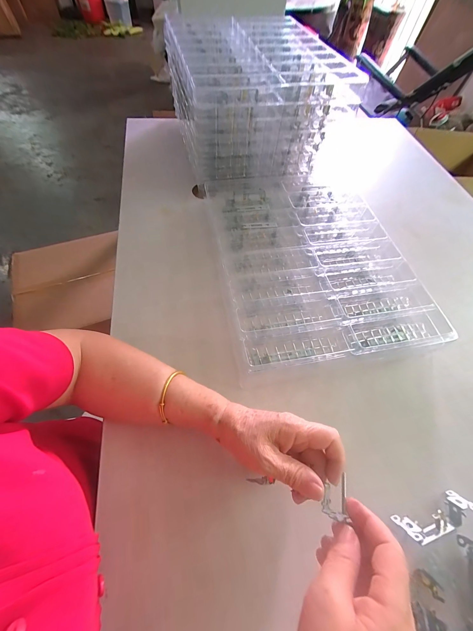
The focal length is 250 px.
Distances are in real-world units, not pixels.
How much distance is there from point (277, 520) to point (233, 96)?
0.673 metres

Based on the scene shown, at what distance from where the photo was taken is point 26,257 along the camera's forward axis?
0.821 meters

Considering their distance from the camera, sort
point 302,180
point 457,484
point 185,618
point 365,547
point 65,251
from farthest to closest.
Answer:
1. point 65,251
2. point 302,180
3. point 457,484
4. point 185,618
5. point 365,547

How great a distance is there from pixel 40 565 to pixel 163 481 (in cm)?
14.9

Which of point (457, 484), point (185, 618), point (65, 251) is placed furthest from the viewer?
point (65, 251)

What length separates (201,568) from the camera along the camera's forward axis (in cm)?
27.3

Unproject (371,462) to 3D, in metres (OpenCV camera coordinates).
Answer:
(0.186, 0.202, 0.340)

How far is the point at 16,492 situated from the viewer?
179 mm

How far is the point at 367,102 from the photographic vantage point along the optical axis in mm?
2004

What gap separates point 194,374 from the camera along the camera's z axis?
369mm

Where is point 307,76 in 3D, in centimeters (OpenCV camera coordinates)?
(15.4, -51.4, 53.3)

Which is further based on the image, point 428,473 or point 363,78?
point 363,78

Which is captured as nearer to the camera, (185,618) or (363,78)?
(185,618)

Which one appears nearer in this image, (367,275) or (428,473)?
(428,473)

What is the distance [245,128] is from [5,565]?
65.8cm

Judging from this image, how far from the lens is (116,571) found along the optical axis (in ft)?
0.885

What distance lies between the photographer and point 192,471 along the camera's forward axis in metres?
0.318

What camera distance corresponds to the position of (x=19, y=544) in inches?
6.65

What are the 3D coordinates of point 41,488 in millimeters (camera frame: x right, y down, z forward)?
(-153, 137, 195)

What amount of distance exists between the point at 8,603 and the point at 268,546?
231mm

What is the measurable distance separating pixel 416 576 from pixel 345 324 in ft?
1.010

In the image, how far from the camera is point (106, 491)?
0.995 ft

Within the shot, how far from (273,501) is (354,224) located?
517mm
